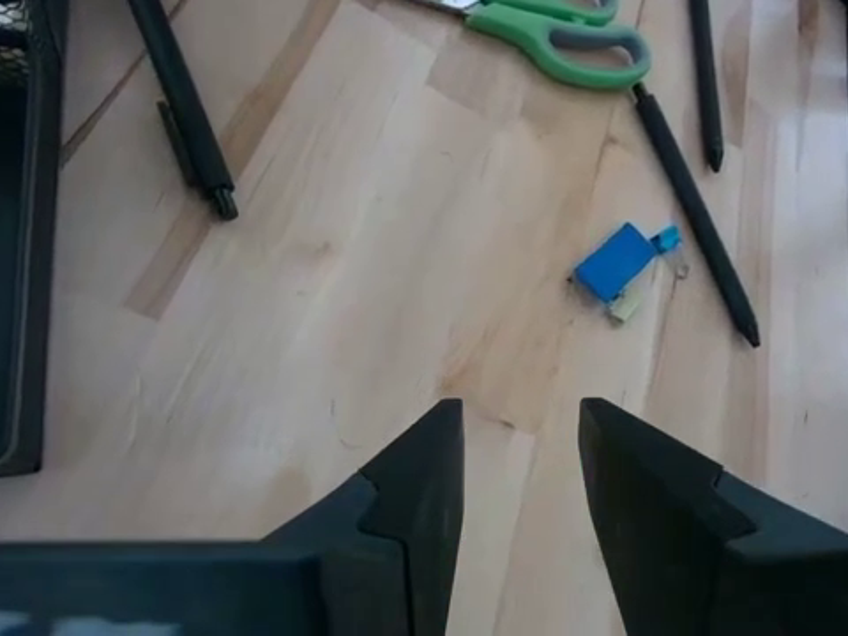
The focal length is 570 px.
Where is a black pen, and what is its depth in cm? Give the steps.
Pixel: (661, 135)
Endpoints: (637, 85), (756, 345)
Size in the image = sqrt((756 - 637)**2 + (345 - 85)**2) = 286 px
Physical size ~ 14.5 cm
Depth = focal length * physical size / size in the image = 570 * 14.5 / 286 = 28.9 cm
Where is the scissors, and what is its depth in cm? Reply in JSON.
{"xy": [550, 27], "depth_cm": 27.0}
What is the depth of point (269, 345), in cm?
18.0
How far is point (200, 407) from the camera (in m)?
0.166
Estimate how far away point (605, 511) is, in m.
0.090
